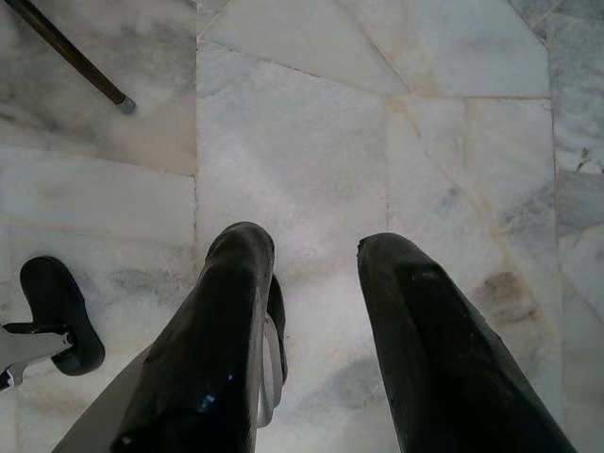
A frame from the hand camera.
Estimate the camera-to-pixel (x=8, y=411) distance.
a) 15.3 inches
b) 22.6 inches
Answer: b
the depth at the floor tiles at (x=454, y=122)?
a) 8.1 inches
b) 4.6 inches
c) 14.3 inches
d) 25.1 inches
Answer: d
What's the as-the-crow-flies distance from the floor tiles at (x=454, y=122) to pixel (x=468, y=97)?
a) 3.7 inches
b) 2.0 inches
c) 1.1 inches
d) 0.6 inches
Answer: b
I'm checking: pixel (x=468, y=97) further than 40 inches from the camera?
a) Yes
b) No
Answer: b
